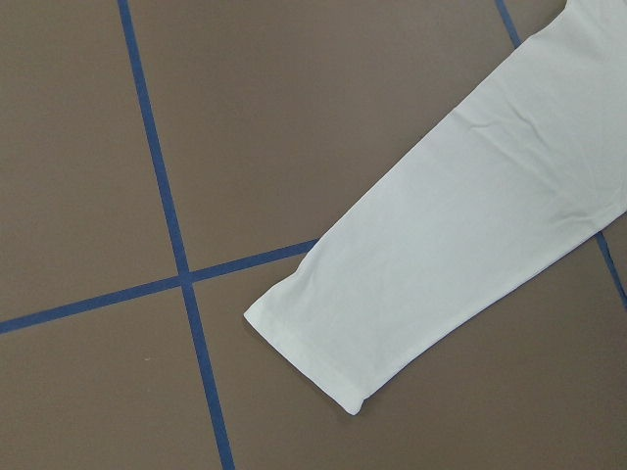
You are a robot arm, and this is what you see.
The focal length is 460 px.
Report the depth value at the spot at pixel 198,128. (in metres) About 0.445 metres from the camera.
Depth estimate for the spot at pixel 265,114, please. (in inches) It's 17.9 inches away.
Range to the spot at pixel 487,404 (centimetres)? 40.4 centimetres or so.
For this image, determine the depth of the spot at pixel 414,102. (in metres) Close to 0.470 metres.
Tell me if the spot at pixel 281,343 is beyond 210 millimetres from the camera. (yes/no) Yes.
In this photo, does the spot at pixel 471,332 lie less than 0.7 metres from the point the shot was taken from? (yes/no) Yes.
